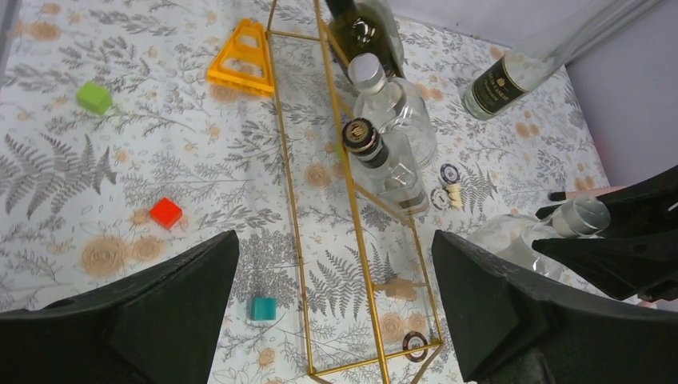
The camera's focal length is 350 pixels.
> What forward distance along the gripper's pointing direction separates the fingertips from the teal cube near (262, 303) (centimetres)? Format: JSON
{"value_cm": 7.8}
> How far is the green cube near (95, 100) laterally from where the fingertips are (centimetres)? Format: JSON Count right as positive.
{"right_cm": -29.0}
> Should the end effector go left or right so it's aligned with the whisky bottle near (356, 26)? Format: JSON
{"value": "right"}
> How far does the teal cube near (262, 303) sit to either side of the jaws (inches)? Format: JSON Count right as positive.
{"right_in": -3.5}
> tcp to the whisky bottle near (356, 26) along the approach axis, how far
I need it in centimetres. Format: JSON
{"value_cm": 31.6}
